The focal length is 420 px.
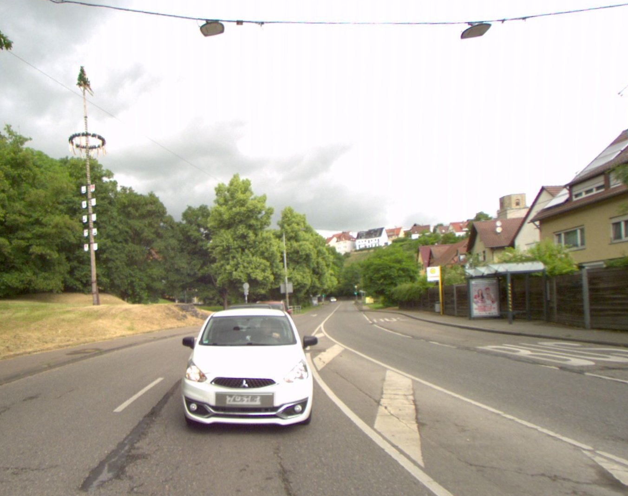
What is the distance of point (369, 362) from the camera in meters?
11.6

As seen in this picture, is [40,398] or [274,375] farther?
[40,398]

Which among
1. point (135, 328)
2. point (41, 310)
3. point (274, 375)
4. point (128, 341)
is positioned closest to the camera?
point (274, 375)

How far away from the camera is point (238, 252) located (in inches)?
1766

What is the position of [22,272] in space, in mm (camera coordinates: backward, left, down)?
(-36235, 28504, 1910)

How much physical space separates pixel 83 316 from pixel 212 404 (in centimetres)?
2179

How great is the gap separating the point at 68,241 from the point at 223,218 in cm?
1653

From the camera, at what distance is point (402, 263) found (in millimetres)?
52903

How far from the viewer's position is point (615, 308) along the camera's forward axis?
15.9 metres

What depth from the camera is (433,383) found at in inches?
353

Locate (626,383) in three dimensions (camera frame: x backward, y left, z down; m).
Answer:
(-9.13, -5.52, 2.57)

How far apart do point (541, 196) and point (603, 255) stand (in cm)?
1775

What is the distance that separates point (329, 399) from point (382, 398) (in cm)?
88

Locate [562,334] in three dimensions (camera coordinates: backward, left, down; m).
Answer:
(-16.34, -7.95, 3.04)

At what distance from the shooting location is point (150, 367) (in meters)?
10.4

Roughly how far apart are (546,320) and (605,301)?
17.0ft

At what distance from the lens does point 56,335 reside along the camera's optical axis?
1561 centimetres

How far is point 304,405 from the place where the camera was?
4.77 metres

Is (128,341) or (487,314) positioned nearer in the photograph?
(128,341)

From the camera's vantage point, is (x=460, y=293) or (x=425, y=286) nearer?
(x=460, y=293)

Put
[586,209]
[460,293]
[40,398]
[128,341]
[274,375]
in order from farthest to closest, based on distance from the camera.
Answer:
1. [586,209]
2. [460,293]
3. [128,341]
4. [40,398]
5. [274,375]

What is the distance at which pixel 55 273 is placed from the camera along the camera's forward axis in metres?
35.4

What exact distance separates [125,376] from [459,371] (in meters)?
7.73
